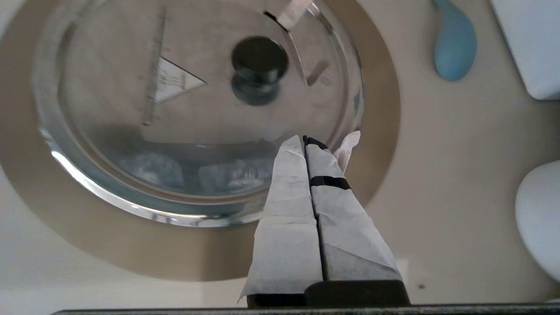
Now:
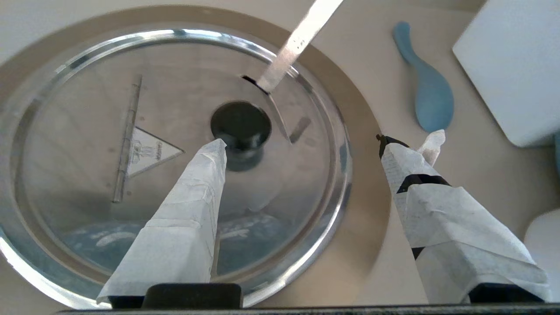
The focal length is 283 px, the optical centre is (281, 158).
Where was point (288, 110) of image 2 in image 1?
[306, 49]
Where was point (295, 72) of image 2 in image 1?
[316, 10]
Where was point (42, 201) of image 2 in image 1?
[84, 119]
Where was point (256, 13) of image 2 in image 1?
out of view
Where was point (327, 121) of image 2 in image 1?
[343, 62]
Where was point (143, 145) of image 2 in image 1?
[169, 75]
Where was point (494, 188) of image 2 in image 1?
[501, 139]
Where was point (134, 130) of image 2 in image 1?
[161, 60]
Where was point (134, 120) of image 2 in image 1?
[160, 51]
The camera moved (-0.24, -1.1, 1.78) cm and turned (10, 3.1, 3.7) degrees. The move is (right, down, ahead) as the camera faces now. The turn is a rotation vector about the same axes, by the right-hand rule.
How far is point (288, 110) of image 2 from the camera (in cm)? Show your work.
In image 1: (306, 49)
Lens distortion: small
Corrected for the turn = (306, 49) rotated by (-10, -3.1, -3.7) degrees = (285, 102)
Shift in y = 102 - 110 = -8 px, too small to triangulate
Depth by eye ≈ 24.1 cm
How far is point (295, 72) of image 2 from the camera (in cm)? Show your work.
In image 1: (316, 10)
Lens distortion: small
Corrected for the turn = (316, 10) rotated by (-10, -3.1, -3.7) degrees = (291, 67)
Shift in y = 67 - 72 = -5 px, too small to triangulate
Depth by eye ≈ 25.8 cm
